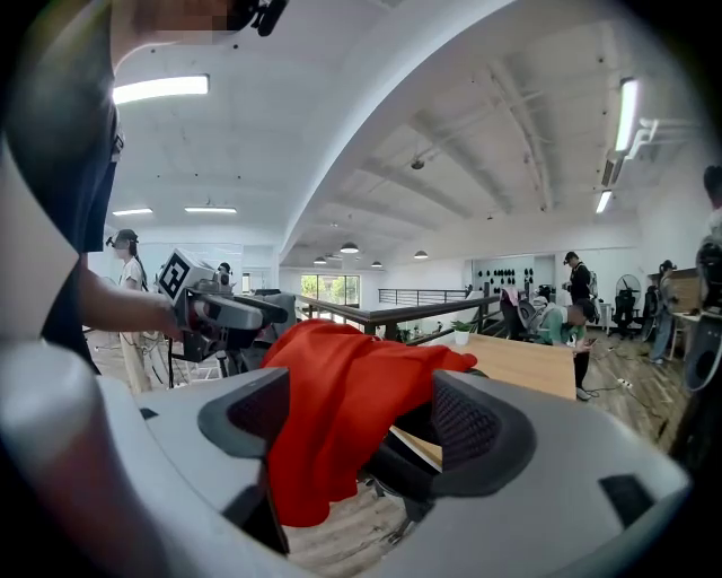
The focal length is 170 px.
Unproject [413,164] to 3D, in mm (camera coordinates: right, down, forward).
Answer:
(798, -1823, 2137)

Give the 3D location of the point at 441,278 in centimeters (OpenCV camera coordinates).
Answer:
(339.0, -39.5, 662.7)

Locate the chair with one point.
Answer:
(397, 465)

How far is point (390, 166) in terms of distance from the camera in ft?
10.765

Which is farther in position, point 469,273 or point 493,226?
point 469,273

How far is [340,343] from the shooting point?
15.8cm

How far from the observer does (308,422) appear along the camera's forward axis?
10.7 cm

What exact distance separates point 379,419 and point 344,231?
6867mm

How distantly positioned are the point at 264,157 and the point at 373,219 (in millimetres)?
3772

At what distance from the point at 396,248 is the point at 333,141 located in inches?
236.59

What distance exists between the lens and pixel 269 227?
473.6 cm

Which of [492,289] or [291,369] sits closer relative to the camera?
[291,369]

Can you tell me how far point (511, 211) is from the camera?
4.328 meters

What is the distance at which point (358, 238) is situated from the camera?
695.9 cm

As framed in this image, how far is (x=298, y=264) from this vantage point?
20.870 feet

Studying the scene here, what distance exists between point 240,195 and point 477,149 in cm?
576.8

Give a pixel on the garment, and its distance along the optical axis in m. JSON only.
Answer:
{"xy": [339, 395], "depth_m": 0.117}

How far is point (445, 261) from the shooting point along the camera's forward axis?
6.548 m

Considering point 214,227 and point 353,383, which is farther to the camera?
point 214,227
